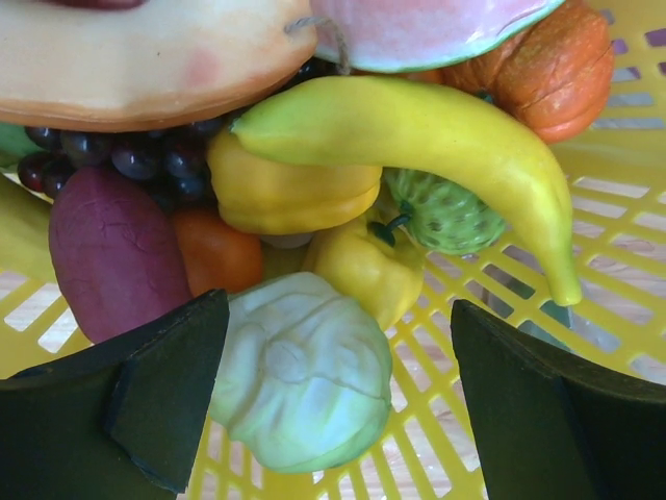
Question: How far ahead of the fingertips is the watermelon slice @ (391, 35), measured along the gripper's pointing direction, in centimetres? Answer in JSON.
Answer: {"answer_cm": 6.3}

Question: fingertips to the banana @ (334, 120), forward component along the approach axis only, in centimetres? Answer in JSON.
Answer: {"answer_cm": 4.8}

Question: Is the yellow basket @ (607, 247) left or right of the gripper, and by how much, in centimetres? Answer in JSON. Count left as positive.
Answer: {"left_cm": -13.1}

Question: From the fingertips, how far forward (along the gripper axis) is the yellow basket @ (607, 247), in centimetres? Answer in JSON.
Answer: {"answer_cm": 5.0}

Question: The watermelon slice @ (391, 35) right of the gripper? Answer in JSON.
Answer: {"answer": true}

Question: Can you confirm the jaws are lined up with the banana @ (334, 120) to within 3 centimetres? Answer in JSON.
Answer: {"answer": false}

